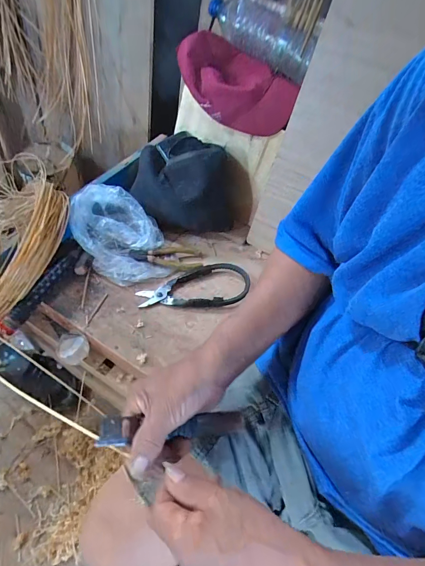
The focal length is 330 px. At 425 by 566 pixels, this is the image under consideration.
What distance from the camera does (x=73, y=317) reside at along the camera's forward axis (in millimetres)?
591

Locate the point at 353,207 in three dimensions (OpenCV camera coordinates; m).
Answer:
(0.117, -0.063, 0.272)

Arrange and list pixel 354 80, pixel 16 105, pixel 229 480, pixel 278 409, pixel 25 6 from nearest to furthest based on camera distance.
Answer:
1. pixel 229 480
2. pixel 278 409
3. pixel 354 80
4. pixel 25 6
5. pixel 16 105

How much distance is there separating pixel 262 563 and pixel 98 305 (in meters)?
0.480

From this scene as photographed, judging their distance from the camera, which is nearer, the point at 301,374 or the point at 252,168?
the point at 301,374

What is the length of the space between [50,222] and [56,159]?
55.3cm

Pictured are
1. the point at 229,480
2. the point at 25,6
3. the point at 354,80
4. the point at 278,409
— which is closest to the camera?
the point at 229,480

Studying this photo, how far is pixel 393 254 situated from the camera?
0.247 m

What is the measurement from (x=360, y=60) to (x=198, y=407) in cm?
57.4

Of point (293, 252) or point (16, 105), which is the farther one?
point (16, 105)

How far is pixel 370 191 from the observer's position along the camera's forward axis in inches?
9.95

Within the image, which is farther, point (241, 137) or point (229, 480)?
point (241, 137)

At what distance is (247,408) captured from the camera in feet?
1.284

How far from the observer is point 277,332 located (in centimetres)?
36.6

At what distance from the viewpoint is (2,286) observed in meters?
0.536

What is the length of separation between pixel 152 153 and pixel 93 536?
2.133 feet

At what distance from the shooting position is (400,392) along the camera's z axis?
0.263m

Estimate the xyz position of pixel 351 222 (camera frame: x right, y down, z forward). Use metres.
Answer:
(0.119, -0.052, 0.279)

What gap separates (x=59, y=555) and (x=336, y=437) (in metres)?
0.622

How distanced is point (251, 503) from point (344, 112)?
0.603 metres

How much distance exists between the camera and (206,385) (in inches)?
12.18

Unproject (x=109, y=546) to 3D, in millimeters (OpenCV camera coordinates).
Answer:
(-102, 263, 326)

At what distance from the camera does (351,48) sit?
505 mm
